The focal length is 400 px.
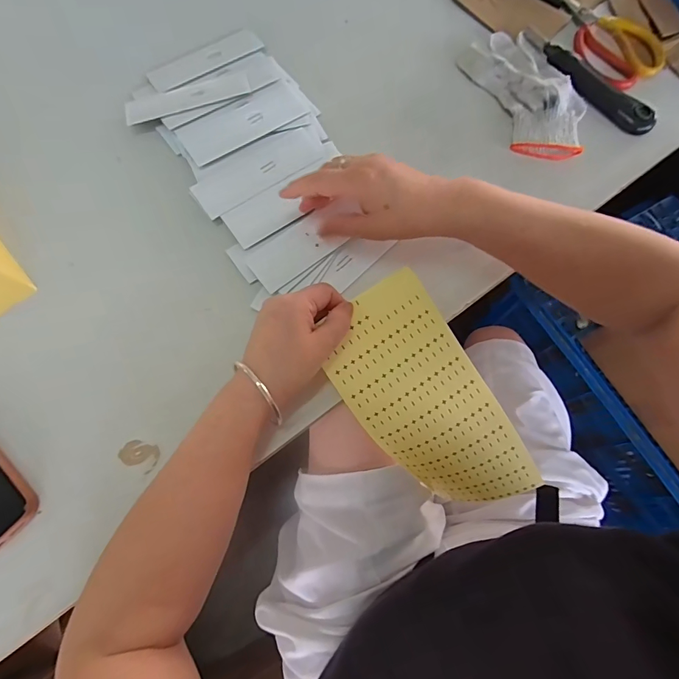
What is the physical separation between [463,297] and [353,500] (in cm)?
22.9

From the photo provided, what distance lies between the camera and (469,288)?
41.0cm

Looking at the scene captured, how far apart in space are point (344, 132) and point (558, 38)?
11.66 inches

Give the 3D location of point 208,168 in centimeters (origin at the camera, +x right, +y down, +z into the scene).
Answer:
(-13.3, -17.4, 42.0)

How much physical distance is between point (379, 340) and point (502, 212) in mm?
140

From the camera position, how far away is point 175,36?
2.105 ft

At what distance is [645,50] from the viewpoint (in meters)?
0.484

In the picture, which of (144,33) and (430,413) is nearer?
(430,413)

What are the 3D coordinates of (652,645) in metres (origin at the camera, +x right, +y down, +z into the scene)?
(0.148, 0.145, 0.185)

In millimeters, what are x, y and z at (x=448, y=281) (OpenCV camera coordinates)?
(111, -59, 415)

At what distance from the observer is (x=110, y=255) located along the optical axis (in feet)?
1.357

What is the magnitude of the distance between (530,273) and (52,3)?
0.752 meters

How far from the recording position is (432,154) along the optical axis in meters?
0.466

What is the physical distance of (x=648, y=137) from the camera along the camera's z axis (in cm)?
46.2

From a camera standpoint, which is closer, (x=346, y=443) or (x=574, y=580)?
(x=574, y=580)

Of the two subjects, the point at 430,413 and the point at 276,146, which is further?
the point at 276,146

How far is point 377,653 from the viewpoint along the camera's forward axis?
9.92 inches

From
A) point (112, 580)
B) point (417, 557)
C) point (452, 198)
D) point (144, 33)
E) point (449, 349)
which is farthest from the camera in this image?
point (144, 33)

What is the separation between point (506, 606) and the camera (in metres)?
0.254

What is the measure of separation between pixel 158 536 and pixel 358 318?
0.732 feet

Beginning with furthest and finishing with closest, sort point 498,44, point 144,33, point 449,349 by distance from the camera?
point 144,33 > point 498,44 > point 449,349

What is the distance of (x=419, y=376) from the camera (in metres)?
0.355

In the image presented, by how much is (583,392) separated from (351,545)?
64.6cm
